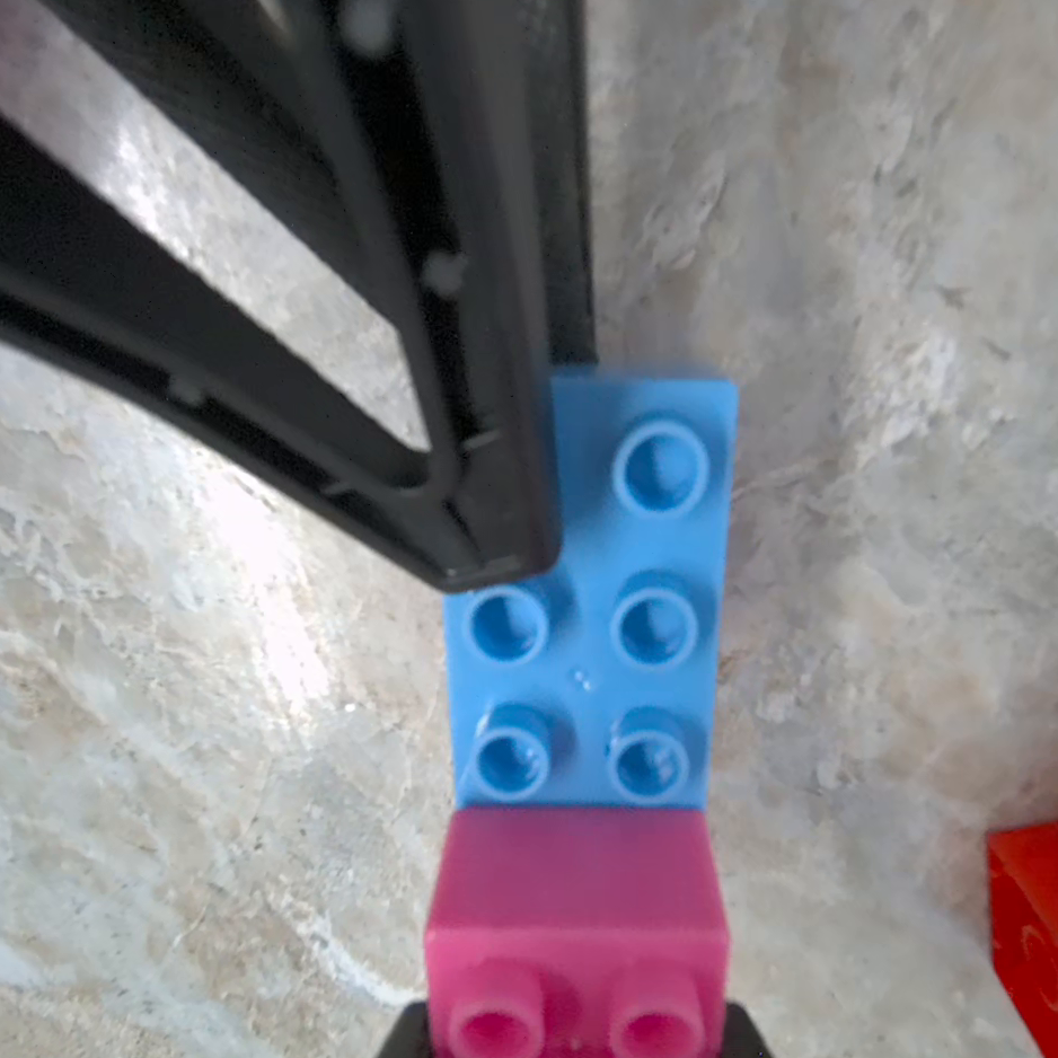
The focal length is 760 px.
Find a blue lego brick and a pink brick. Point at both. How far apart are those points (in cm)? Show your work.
Blue lego brick: pixel (582, 650), depth ≈ 8.6 cm
Pink brick: pixel (574, 917), depth ≈ 7.9 cm
Gap in the image plane ≈ 2.6 cm
Depth gap = 8.6 - 7.9 = 0.7 cm
Total distance = √(gap in the image plane² + depth gap²) = √(2.6² + 0.7²) = 2.7 cm
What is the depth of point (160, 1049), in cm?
16.7
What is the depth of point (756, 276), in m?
0.108
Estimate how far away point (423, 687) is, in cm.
13.3
